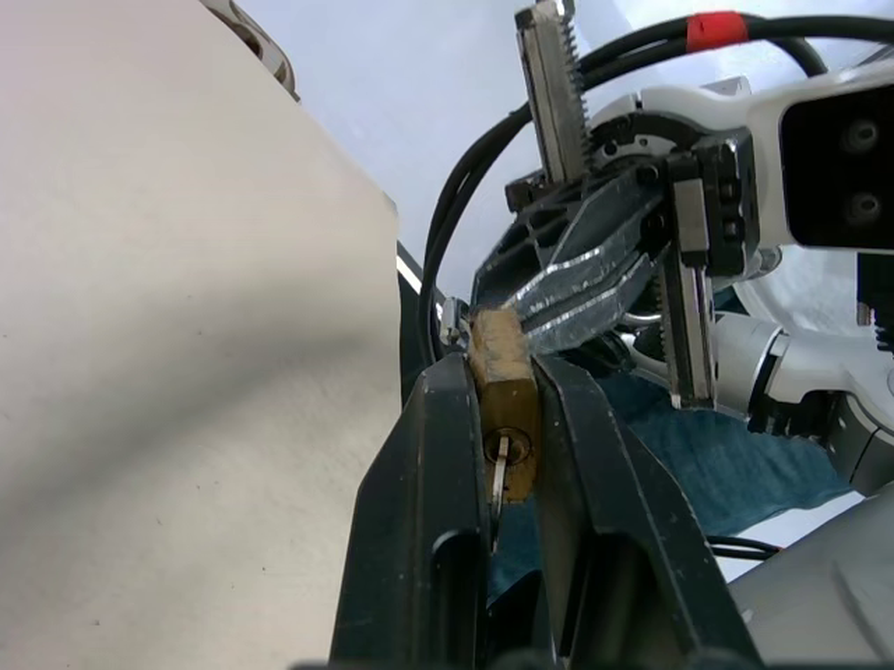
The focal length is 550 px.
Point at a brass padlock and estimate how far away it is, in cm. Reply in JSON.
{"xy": [503, 405], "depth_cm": 8.5}
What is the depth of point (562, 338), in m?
0.12
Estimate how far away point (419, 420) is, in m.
0.07
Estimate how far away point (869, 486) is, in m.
0.31
